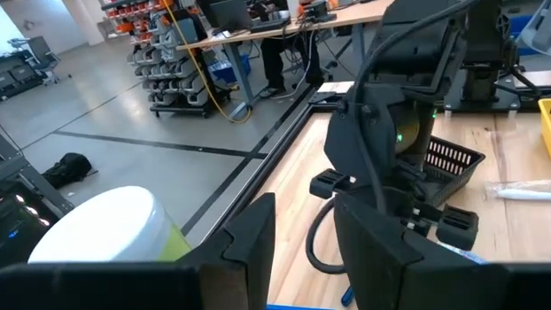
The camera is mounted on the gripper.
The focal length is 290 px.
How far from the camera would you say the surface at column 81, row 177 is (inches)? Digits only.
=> 113.8
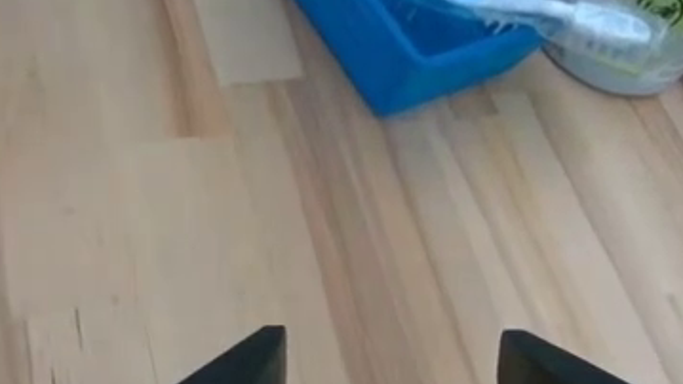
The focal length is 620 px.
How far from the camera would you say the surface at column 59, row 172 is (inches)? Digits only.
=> 9.4
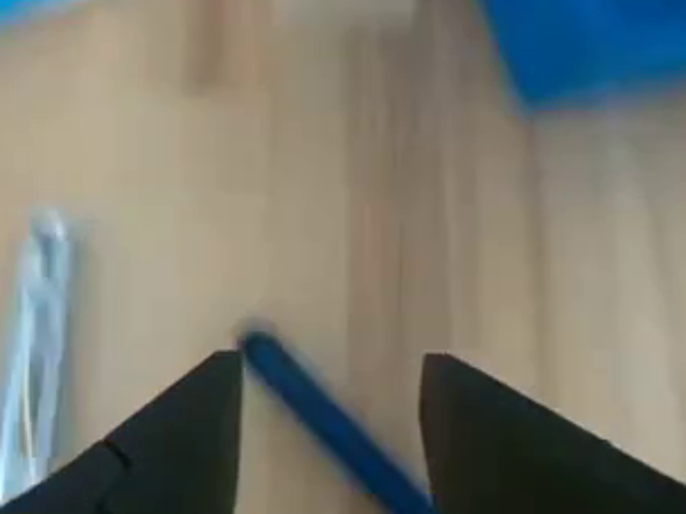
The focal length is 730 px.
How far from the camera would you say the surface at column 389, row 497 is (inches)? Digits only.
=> 6.7
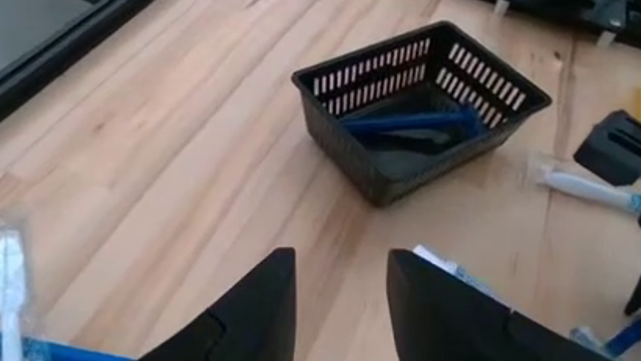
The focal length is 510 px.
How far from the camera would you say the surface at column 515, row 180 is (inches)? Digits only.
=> 15.1
